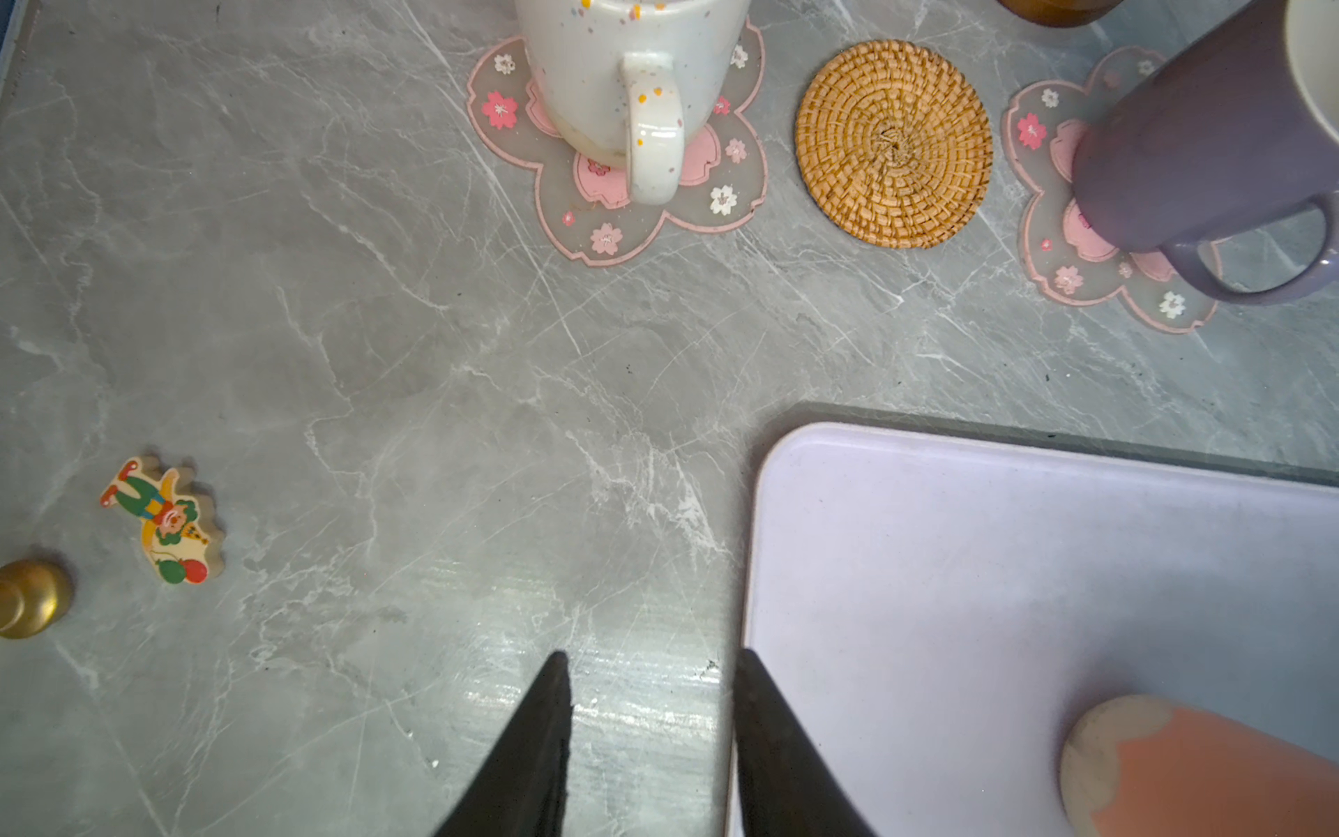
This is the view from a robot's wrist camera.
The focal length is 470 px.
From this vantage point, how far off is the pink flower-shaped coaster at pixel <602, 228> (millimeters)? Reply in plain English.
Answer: From the viewpoint of this photo, the pink flower-shaped coaster at pixel <602, 228> is 231 mm away.
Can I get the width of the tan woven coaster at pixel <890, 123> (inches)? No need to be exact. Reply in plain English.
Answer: The true width of the tan woven coaster at pixel <890, 123> is 4 in.
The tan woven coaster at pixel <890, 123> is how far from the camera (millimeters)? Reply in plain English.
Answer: The camera is separated from the tan woven coaster at pixel <890, 123> by 248 mm.
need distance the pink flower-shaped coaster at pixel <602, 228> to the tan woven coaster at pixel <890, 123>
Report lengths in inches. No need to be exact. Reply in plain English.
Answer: The straight-line distance between the pink flower-shaped coaster at pixel <602, 228> and the tan woven coaster at pixel <890, 123> is 6 in.
